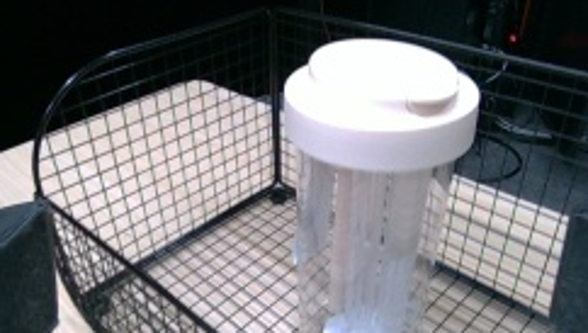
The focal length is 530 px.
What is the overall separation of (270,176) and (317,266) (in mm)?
249

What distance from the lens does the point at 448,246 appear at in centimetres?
40.2

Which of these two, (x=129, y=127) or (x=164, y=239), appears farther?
(x=129, y=127)

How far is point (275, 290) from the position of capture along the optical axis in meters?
0.366

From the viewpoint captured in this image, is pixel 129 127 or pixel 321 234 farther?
pixel 129 127

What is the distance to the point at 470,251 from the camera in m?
0.395

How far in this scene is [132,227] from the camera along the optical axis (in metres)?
0.431

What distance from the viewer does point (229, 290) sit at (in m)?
0.365

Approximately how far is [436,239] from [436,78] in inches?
3.20

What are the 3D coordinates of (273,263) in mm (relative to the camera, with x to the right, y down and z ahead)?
(-16, 72, 388)

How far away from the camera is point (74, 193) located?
0.477m

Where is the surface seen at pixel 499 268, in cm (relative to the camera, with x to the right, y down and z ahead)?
(14.1, 7.1, 37.7)

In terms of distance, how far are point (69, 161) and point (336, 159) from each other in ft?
1.305

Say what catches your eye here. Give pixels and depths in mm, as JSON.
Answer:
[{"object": "jar", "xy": [372, 207], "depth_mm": 227}]

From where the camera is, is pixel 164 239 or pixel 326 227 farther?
pixel 164 239

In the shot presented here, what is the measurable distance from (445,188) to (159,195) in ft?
0.966

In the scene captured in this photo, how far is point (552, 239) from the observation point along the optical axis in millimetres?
410

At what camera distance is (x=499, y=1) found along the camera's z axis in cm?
177.6
